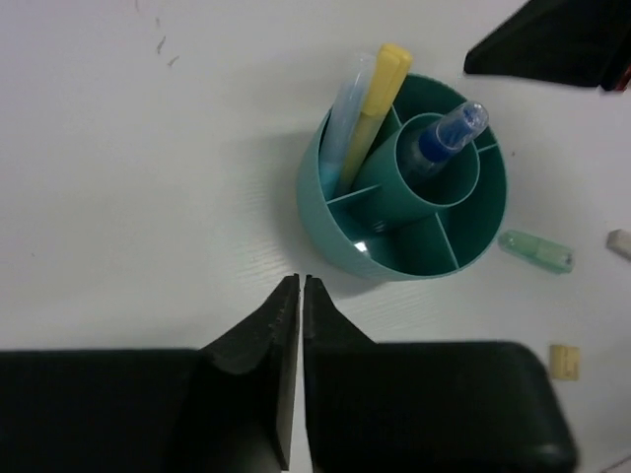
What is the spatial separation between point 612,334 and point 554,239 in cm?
11.8

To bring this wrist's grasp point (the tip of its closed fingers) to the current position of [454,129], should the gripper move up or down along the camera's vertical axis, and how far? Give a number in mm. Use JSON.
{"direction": "up", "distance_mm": 78}

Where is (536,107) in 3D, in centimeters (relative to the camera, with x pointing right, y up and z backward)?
(24.4, 14.5, -42.9)

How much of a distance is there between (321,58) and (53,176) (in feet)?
0.825

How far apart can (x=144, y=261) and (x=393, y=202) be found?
0.638 ft

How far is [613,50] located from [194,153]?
0.976 ft

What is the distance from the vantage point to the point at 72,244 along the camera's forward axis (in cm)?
28.7

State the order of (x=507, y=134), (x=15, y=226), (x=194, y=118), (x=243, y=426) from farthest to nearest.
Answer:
(x=507, y=134), (x=194, y=118), (x=15, y=226), (x=243, y=426)

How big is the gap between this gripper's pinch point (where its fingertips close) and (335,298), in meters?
0.189

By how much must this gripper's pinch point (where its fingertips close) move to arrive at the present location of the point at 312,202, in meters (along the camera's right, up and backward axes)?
(0.002, 0.043, -0.121)

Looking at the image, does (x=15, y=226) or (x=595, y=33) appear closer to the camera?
(x=595, y=33)

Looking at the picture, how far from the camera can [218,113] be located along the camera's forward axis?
332mm

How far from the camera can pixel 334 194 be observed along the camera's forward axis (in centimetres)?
30.1

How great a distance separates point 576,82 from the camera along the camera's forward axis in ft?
0.805

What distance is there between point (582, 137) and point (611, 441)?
325 mm

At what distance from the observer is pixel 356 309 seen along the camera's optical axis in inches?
13.26

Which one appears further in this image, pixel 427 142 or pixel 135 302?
pixel 135 302

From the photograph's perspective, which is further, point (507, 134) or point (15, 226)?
point (507, 134)

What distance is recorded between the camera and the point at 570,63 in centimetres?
23.9

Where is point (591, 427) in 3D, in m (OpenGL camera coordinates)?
(0.271, -0.189, -0.381)

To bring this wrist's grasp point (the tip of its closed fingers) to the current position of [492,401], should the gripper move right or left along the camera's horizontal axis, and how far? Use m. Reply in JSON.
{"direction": "right", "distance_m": 0.021}

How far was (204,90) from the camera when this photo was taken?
332 millimetres

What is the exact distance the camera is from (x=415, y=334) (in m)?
0.348

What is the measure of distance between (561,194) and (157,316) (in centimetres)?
42.2

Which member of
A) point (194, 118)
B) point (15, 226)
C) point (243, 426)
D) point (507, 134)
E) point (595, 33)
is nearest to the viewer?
point (243, 426)

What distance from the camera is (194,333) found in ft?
0.984

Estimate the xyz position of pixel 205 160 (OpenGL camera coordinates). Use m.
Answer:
(-0.095, 0.064, -0.323)
